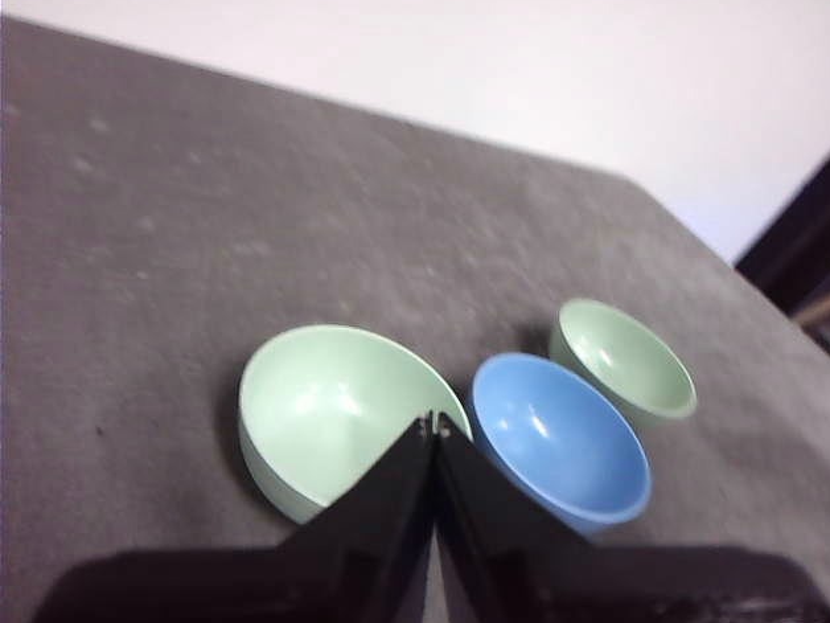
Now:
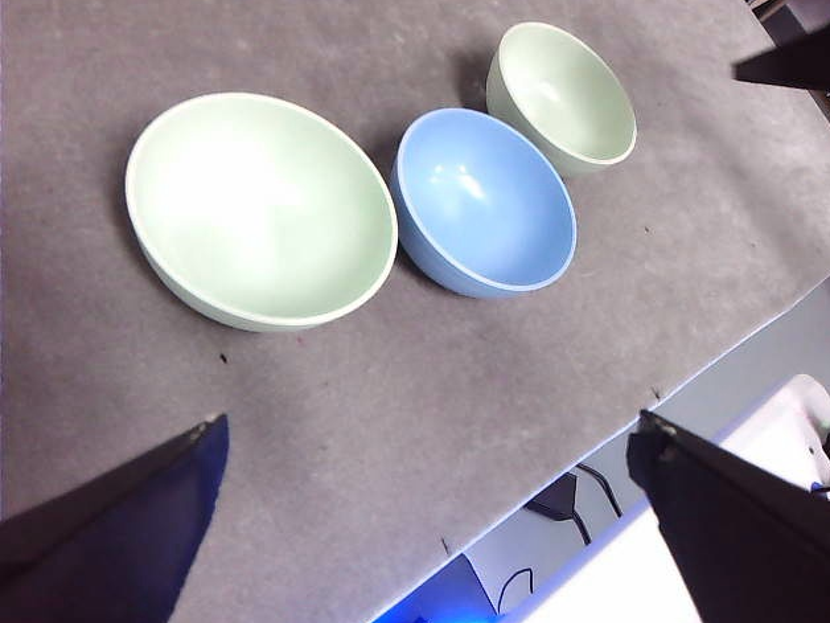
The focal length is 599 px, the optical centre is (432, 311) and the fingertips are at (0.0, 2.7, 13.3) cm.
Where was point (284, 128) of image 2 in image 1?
[375, 358]
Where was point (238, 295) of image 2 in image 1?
[320, 487]
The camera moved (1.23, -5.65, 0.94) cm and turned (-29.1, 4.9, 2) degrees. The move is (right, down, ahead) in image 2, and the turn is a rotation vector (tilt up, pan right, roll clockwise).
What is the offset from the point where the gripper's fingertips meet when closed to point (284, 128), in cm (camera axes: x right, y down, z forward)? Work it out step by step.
In image 1: (375, 358)
Lens distortion: small
With the camera's turn undone = (375, 358) rotated by (29.1, -4.9, -2) degrees = (310, 38)
Parallax in y = 38 - 128 = -90 px
Pixels from centre = 38 - 311 = -273 px
Depth = (focal length * move down - pixels from centre * move ahead) / parallax = (599 * (-5.65) - (-273) * 0.94) / (-90) = (-3384.35 - (-256.62)) / (-90) = -3127.73 / (-90) = 34.8 cm
Right of the camera = (x - centre x) * depth / focal length = (284 - 432) * 34.8 / 599 = -8.6 cm
Down from the camera = (y - centre y) * depth / focal length = (128 - 311) * 34.8 / 599 = -10.6 cm
Offset = (right, down, depth) - fingertips = (-8.6, -10.6, 34.8) - (0.0, 2.7, 13.3) = (-8.6, -13.3, 21.5) cm
Would the fingertips close on that exact spot? no
